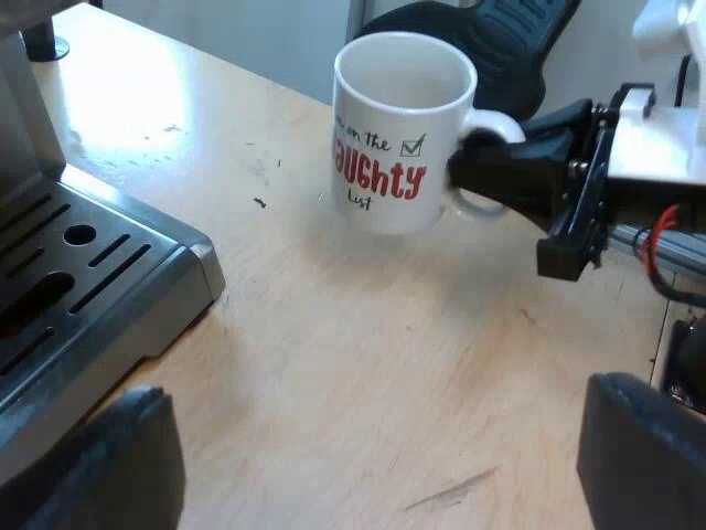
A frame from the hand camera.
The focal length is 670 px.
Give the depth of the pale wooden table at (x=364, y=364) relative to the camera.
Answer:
0.449 metres
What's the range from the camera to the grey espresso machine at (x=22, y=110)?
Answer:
0.405 metres
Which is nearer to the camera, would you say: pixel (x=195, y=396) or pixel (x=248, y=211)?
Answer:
pixel (x=195, y=396)
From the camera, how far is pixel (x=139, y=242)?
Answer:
0.414 metres
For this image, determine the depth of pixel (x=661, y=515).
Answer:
0.092 metres
